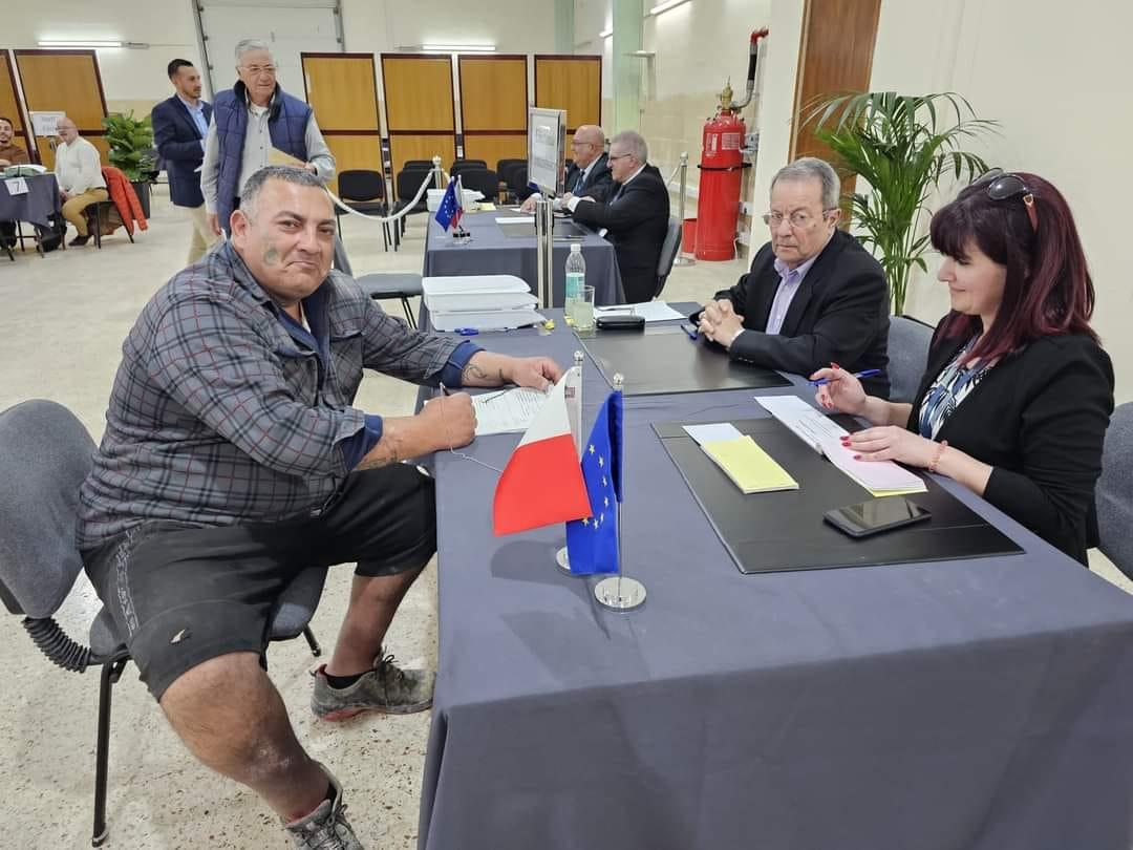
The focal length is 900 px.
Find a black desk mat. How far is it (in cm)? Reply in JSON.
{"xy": [806, 506], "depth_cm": 139.6}
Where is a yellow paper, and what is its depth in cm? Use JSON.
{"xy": [749, 465], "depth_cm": 151.0}
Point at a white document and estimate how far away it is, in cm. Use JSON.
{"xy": [834, 448], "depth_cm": 156.3}
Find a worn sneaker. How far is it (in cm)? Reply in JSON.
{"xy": [373, 692], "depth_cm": 188.6}
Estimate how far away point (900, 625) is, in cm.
115.3
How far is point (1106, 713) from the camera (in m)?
1.203
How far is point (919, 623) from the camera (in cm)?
115.6
